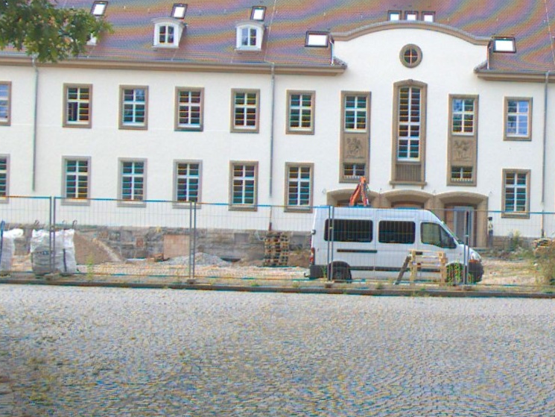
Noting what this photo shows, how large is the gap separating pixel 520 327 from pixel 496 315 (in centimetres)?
258

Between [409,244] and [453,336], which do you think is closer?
[453,336]

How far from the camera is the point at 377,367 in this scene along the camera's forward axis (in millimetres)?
13100

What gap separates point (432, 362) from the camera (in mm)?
13523

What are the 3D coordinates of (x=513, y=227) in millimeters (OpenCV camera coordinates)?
(12715, 1005, 64087)

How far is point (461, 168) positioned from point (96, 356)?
51.6 m

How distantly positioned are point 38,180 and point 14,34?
5434 cm

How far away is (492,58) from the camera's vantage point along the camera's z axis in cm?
6468

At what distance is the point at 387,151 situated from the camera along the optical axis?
6487 centimetres

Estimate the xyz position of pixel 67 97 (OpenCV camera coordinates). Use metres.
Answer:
(-11.07, -5.66, 66.75)

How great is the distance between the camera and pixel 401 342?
51.9ft

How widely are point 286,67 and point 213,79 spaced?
4.00 metres

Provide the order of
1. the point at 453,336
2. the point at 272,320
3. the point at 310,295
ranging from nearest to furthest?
the point at 453,336 → the point at 272,320 → the point at 310,295

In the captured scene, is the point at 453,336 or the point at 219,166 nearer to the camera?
the point at 453,336

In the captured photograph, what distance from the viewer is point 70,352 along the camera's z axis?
49.0 feet

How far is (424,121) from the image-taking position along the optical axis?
212ft

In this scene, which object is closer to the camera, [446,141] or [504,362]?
[504,362]

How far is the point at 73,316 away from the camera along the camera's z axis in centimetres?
2019

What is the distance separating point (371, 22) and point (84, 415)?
2216 inches

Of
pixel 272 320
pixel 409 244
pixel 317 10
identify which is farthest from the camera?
pixel 317 10

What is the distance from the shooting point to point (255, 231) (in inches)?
2580

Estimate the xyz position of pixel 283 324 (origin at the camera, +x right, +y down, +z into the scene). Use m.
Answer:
(0.09, 1.71, 18.85)

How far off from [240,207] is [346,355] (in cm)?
5146
